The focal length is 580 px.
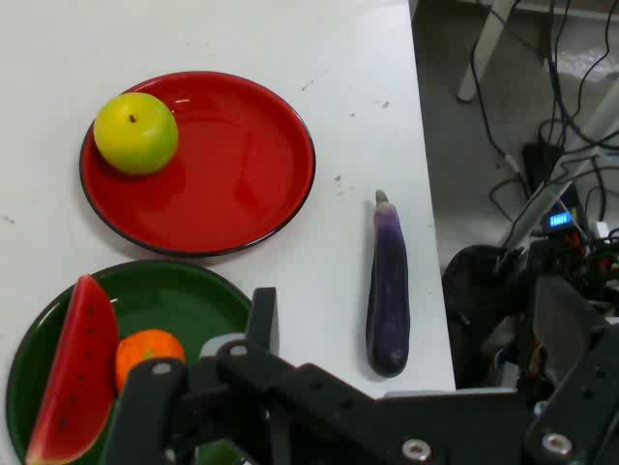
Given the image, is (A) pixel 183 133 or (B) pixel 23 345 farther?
(A) pixel 183 133

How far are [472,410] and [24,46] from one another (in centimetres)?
73.3

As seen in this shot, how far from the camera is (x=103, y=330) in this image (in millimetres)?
496

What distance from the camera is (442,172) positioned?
5.769 ft

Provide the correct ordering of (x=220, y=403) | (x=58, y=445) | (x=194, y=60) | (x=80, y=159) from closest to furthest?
(x=220, y=403) < (x=58, y=445) < (x=80, y=159) < (x=194, y=60)

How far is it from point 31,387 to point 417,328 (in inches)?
13.47

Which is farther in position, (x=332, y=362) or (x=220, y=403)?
(x=332, y=362)

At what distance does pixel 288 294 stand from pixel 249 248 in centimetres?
6.4

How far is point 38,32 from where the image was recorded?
708 millimetres

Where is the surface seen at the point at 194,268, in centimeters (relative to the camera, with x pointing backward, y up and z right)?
(-54.8, -3.5, -10.8)

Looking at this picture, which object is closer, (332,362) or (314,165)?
(332,362)

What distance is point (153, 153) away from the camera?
22.74 inches

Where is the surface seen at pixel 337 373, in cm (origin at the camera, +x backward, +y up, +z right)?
(-53.3, -12.9, 2.4)

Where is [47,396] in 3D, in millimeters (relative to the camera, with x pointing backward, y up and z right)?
(-425, -119, -188)

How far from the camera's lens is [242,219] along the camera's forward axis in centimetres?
59.9

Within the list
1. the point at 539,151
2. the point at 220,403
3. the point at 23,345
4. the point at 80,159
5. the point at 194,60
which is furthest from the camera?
the point at 539,151

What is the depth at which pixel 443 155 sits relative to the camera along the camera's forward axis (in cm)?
179.4

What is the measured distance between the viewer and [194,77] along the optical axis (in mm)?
654

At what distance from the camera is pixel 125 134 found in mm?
562

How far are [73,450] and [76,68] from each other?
1.454ft

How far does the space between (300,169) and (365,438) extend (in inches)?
21.19

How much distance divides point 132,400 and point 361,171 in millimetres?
556

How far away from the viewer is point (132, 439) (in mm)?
104
